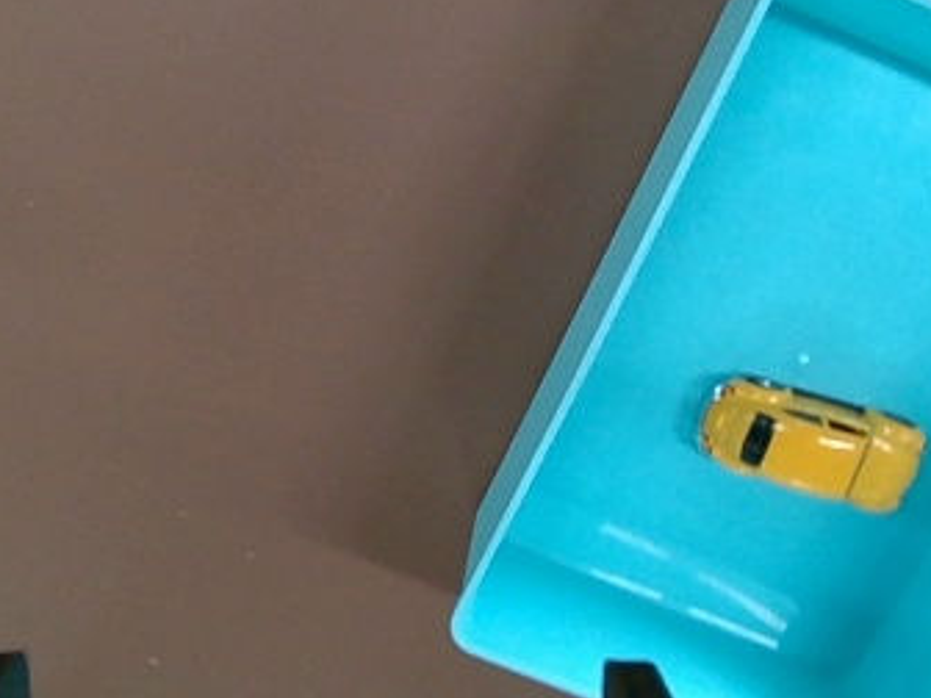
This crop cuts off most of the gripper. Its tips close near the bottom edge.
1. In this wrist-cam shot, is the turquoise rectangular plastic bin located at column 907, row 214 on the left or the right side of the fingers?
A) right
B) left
A)
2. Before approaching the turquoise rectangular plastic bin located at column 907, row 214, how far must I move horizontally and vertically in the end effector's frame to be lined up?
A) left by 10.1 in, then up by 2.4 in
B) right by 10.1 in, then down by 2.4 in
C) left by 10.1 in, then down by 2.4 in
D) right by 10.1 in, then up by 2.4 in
D)
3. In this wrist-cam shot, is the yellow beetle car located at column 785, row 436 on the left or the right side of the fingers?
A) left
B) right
B)
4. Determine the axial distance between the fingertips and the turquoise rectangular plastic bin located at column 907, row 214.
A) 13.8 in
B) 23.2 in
A)
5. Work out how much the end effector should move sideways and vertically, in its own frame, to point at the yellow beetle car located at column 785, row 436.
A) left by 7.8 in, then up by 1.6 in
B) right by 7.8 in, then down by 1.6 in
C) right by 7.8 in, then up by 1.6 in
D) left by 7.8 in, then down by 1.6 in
B)
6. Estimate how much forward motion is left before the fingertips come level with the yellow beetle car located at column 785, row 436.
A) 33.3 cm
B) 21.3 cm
A)
